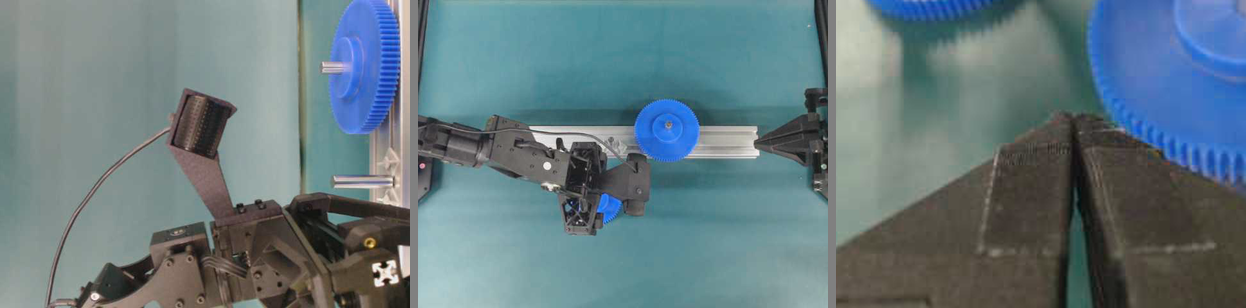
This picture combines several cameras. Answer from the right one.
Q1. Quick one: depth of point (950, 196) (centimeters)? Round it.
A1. approx. 11 cm

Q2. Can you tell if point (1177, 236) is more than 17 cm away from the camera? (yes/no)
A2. no

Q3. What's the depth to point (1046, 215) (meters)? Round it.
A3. approx. 0.11 m

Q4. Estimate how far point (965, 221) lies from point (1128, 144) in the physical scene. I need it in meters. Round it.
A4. approx. 0.04 m

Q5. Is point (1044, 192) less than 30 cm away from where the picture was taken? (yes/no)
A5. yes

